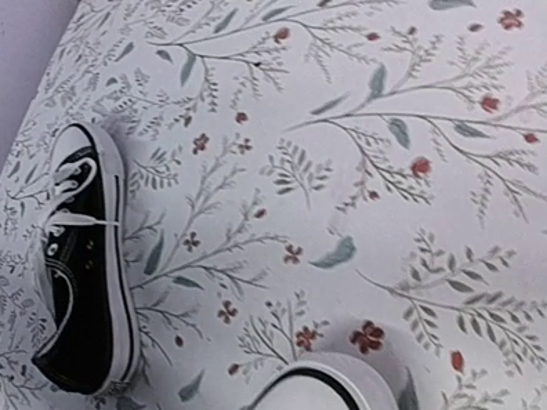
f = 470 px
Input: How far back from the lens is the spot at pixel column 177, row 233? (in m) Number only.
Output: 0.331
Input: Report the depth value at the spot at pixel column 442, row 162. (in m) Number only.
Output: 0.241
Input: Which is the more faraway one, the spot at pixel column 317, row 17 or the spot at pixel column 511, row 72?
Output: spot at pixel column 317, row 17
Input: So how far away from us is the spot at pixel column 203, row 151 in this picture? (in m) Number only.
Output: 0.348
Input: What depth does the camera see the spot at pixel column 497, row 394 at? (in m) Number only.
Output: 0.183
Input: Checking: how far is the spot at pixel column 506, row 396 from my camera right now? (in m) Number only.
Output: 0.180
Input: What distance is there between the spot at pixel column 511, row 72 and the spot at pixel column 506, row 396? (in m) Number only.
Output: 0.167
